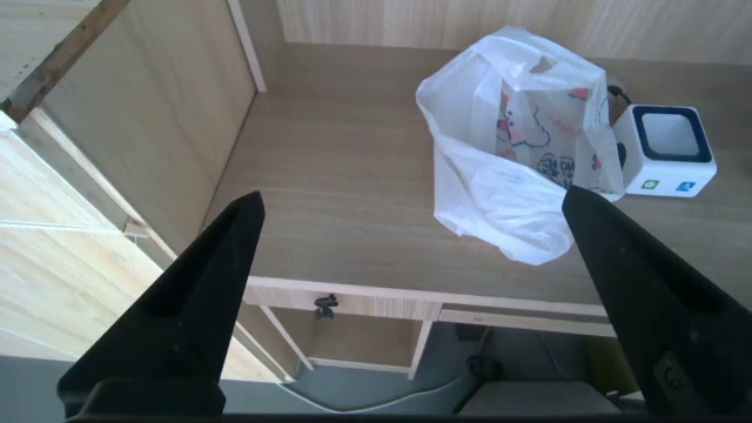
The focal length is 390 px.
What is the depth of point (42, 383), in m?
1.06
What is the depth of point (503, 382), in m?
1.02
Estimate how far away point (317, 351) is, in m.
0.97
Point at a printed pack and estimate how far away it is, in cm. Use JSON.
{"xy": [535, 123], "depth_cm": 57.9}
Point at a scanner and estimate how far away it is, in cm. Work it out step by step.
Pixel: (667, 148)
Edges: (663, 195), (667, 106)
Size in the image = sqrt((667 - 663)^2 + (195 - 106)^2) = 89 px
Real size: about 11.9 cm
Depth = focal length * real size / size in the image = 390 * 11.9 / 89 = 52.1 cm
